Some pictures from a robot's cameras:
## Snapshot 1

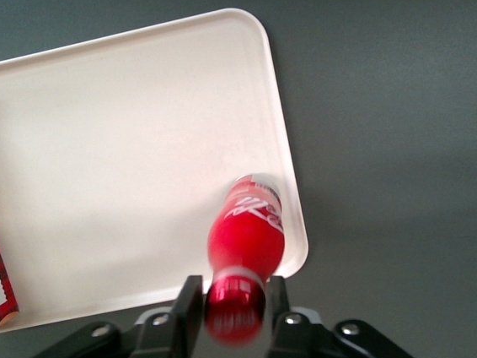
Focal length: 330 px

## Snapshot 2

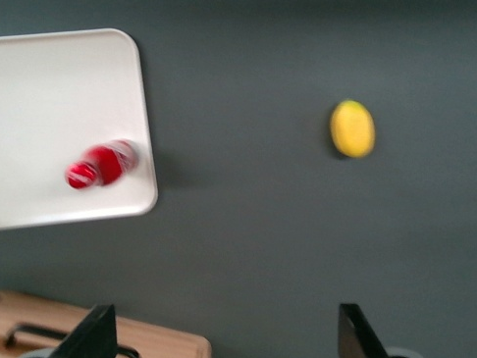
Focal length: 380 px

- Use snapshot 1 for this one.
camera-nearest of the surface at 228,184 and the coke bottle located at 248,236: coke bottle located at 248,236
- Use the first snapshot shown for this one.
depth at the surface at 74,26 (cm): 31.6
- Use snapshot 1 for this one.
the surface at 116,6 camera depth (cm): 31.1
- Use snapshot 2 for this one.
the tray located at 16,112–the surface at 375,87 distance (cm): 52.9
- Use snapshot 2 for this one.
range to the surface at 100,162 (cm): 43.8
